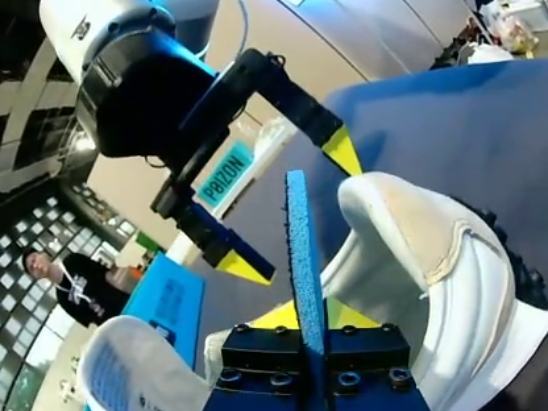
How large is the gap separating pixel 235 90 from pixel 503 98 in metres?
0.26

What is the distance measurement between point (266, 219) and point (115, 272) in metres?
3.44

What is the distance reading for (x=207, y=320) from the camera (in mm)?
500

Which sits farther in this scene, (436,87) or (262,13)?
(262,13)

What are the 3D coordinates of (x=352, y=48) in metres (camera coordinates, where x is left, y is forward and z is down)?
(-0.552, 1.783, -1.180)

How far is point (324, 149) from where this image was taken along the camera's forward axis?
0.16 m

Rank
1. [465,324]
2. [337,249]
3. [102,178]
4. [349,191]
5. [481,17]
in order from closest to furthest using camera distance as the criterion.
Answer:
[465,324] → [349,191] → [337,249] → [481,17] → [102,178]

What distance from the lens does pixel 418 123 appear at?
0.31 meters

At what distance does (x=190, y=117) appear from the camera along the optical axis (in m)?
0.17

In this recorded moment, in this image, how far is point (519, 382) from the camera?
0.246 ft

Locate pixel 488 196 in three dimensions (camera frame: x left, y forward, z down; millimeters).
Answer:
(-158, 163, -5)

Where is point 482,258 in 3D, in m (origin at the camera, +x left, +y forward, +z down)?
(-0.070, 0.074, 0.019)

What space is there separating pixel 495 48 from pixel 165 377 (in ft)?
6.34

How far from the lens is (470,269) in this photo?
7.0 cm

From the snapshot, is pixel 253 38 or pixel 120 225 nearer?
pixel 253 38

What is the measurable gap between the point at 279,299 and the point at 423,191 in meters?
0.28

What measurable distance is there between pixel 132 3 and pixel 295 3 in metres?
1.75

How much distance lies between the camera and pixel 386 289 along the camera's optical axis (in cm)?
12.8

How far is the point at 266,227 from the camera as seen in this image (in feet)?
1.80

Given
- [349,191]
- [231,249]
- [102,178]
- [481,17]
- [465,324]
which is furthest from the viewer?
[102,178]

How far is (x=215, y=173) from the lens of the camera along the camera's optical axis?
1706 mm

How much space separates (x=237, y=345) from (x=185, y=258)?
7.230 feet

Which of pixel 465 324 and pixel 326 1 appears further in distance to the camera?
pixel 326 1
